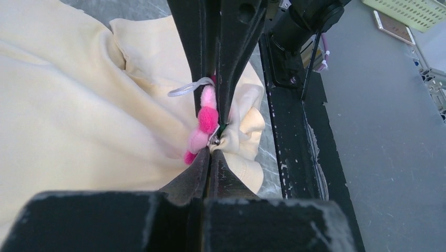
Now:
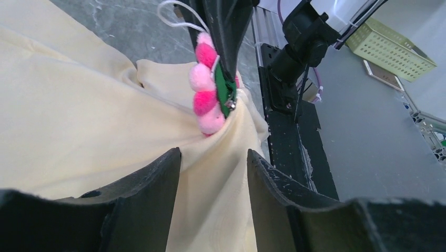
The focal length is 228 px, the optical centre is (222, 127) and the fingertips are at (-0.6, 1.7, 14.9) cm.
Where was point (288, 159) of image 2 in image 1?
[293, 142]
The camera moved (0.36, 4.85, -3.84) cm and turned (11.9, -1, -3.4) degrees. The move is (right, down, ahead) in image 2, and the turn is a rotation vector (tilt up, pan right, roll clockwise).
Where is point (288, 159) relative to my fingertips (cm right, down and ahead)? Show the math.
Match in image 1: (293, 142)
Lens distortion: small
Corrected for the turn = (293, 142) rotated by (-11.9, 1, 3.4) degrees = (298, 196)
Disparity in y = 196 − 159 = 37 px
Pixels from centre = 196 − 127 = 69 px
Depth = (focal length × move down − pixels from centre × move ahead) / disparity = (228 × 4.85 − 69 × (-3.84)) / 37 = (1105.8 − (-264.96)) / 37 = 1370.76 / 37 = 37.0 cm
Right of the camera = (x − centre x) × depth / focal length = (288 − 222) × 37.0 / 228 = 10.7 cm
Down from the camera = (y − centre y) × depth / focal length = (159 − 127) × 37.0 / 228 = 5.2 cm
From the fingertips = (right, down, depth) − fingertips = (10.7, 5.2, 37.0) − (-0.6, 1.7, 14.9) = (11.3, 3.5, 22.1) cm
Would closing now pinch that exact spot? no
